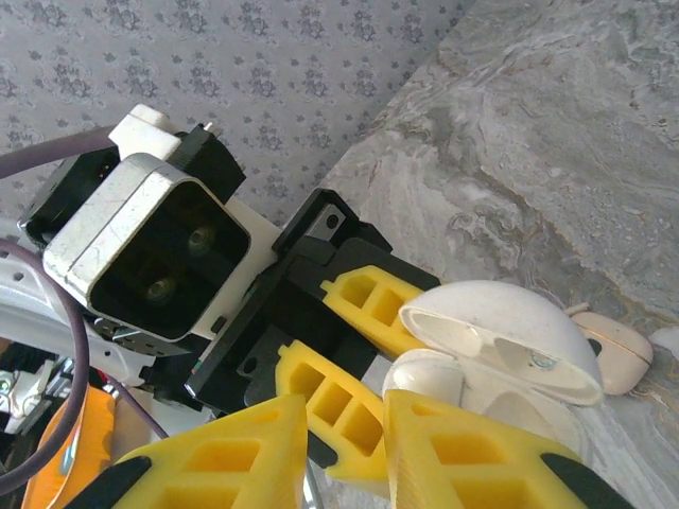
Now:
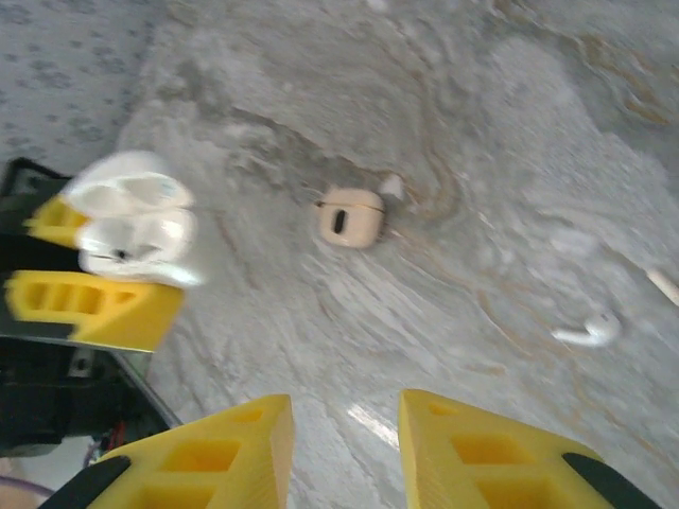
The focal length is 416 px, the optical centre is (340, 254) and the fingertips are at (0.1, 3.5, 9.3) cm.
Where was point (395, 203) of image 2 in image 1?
[667, 361]
